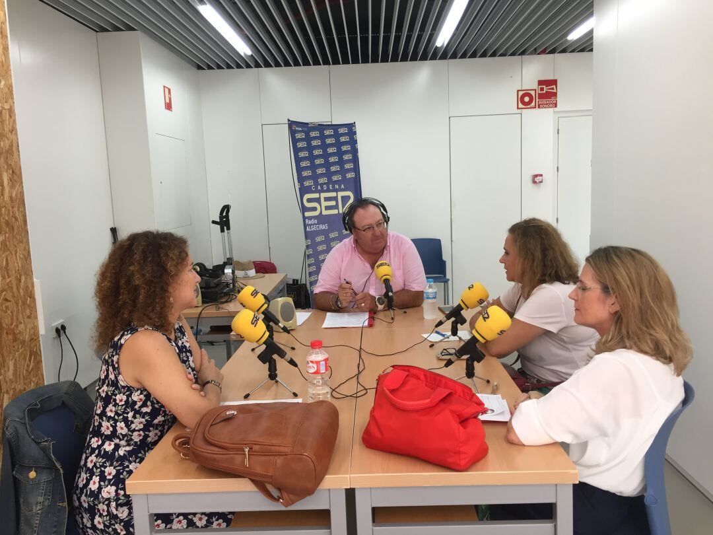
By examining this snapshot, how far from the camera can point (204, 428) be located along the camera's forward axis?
143cm

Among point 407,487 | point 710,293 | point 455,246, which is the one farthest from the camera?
point 455,246

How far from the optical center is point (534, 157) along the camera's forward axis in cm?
640

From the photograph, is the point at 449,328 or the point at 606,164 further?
the point at 606,164

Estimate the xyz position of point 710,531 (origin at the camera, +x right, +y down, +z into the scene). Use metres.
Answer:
(1.50, 1.12, 2.32)

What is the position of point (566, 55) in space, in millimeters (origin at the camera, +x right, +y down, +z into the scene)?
(2404, -2434, 6270)

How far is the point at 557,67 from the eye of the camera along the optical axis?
6301 millimetres

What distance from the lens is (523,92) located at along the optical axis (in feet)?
20.7

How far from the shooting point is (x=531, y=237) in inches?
96.1

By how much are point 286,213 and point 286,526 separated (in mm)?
5246

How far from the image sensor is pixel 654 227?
2.99 metres

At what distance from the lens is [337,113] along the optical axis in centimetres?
636

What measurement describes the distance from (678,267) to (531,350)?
0.96 meters

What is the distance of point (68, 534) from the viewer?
1654 millimetres

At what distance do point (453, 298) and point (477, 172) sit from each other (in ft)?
5.06

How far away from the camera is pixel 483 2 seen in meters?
4.56

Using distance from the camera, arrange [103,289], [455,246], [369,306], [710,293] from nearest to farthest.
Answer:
1. [103,289]
2. [710,293]
3. [369,306]
4. [455,246]

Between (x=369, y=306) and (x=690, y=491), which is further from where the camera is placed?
(x=369, y=306)

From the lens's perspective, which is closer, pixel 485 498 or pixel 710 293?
pixel 485 498

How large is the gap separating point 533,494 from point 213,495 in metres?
0.83

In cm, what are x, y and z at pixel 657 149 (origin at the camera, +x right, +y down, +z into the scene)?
(161, -63, 293)

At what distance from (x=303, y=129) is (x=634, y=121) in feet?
11.5

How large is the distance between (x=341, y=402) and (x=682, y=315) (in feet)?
6.46
